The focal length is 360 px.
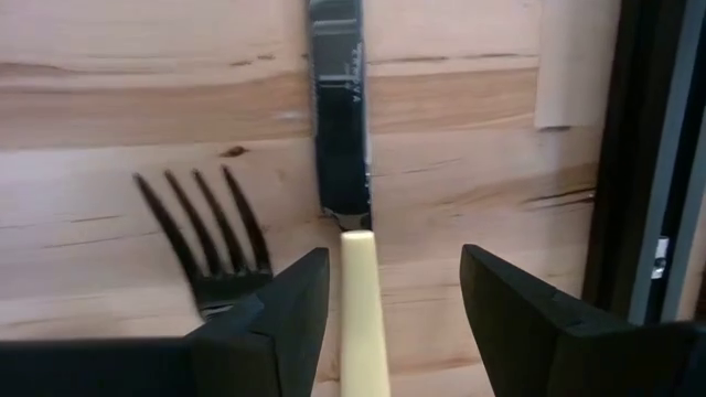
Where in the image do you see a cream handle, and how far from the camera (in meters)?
(361, 314), 0.113 meters

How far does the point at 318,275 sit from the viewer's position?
86 millimetres

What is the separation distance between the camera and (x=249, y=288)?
0.109 metres

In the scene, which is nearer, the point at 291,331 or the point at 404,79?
the point at 291,331

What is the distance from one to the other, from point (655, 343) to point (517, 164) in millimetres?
74

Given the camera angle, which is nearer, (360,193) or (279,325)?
(279,325)

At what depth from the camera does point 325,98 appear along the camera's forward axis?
97 millimetres

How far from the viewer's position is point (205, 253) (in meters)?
0.105

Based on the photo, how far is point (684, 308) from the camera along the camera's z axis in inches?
5.50

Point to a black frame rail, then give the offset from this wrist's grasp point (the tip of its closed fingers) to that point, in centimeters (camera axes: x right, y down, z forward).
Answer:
(651,165), offset (7.5, -2.8, -0.5)

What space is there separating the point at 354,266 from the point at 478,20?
7.8 centimetres

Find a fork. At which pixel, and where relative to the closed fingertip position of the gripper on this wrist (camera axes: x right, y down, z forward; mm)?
(206, 237), offset (-55, -7, -6)

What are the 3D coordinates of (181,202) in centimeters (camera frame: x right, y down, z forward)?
(-5.0, 0.1, 10.0)

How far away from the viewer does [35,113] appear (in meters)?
0.090

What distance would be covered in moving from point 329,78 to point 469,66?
4.0cm

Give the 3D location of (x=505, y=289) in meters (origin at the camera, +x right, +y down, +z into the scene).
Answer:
(0.031, 0.019, 0.076)

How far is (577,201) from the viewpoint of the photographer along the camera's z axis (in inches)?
4.57

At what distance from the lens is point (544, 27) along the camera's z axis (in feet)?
0.329

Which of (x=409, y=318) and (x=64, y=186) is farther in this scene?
(x=409, y=318)

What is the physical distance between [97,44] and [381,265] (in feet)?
0.315
